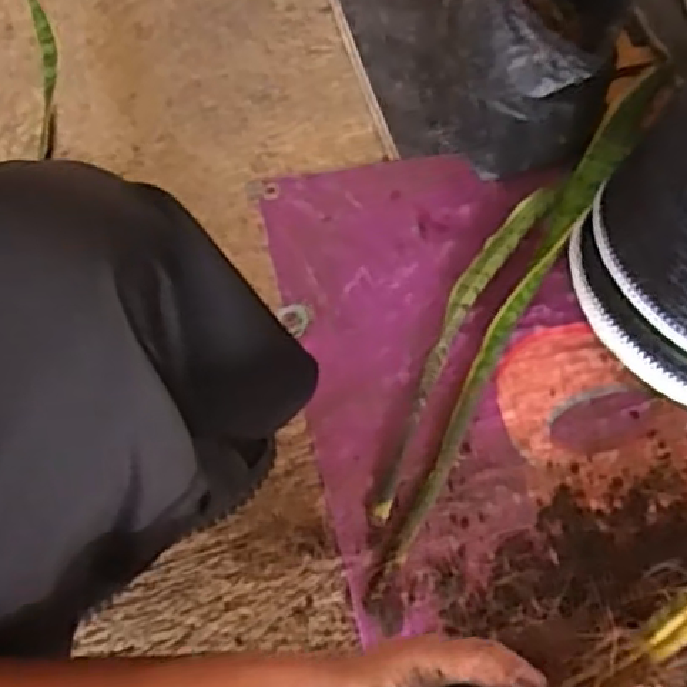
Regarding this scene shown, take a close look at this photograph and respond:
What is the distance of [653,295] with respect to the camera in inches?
28.22

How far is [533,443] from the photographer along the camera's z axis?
80.4cm

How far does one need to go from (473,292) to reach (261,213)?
0.225 meters

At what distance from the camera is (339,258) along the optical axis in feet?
2.871

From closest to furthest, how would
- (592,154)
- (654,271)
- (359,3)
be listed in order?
(654,271), (592,154), (359,3)

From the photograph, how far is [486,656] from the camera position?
0.341m

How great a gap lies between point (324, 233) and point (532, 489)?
1.040 ft

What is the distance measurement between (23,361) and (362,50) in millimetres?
760

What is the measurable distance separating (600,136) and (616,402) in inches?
11.46

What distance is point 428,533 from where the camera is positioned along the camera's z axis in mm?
756

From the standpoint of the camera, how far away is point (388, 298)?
86.3 centimetres

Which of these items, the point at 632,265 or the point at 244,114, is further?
the point at 244,114

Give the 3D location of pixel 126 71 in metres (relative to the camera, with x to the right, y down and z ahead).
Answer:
(-0.235, -0.294, 0.978)

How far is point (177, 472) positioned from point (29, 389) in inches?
3.46

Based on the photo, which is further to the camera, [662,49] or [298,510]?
[662,49]

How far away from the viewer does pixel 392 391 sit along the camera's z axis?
813 mm

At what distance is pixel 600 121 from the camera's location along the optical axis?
92.6cm

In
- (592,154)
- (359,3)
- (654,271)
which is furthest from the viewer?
(359,3)

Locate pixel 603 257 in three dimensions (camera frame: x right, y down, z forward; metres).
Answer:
(0.223, -0.074, 0.770)

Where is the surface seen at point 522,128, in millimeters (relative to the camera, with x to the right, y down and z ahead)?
(171, -205, 861)

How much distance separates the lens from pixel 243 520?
756 mm

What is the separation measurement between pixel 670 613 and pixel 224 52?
80.3 cm

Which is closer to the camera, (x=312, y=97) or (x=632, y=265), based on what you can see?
(x=632, y=265)
